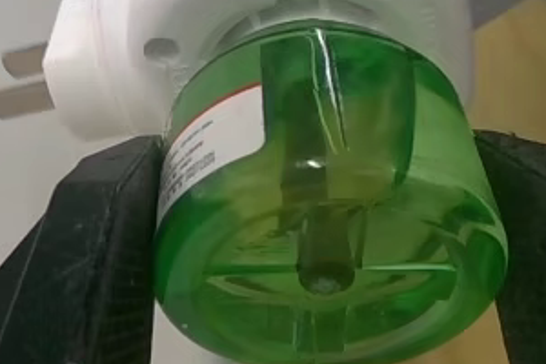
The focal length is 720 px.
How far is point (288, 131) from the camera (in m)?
0.078
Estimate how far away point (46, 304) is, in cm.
6.3
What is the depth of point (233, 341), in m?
0.089
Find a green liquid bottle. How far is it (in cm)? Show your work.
Position in the image: (330, 241)
Endpoints: (161, 197), (492, 197)
Span in pixels = 492 - 161 = 331 px
Actual span ≈ 3.7 cm
Distance from the camera = focal length · actual span / span in pixels = 720 · 3.7 / 331 = 8.0 cm
